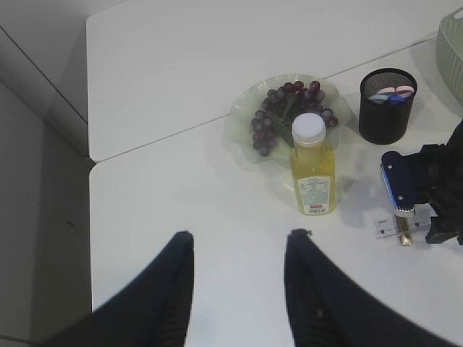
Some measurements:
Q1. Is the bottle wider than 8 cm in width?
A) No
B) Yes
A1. A) No

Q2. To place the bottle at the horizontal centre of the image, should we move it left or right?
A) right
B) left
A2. B) left

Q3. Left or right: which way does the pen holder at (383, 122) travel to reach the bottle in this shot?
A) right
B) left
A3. B) left

